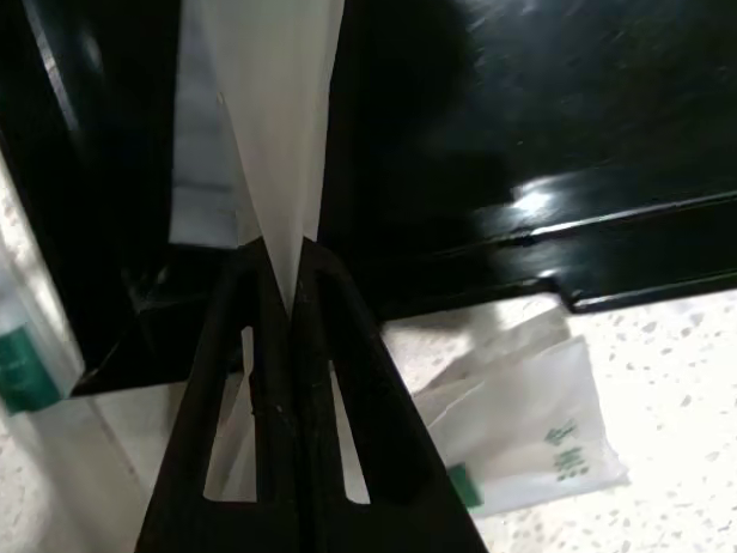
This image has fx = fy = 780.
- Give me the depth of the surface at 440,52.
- Around 22 centimetres
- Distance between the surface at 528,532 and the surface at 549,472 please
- Around 4 centimetres
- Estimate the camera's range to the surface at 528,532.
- Around 27 centimetres
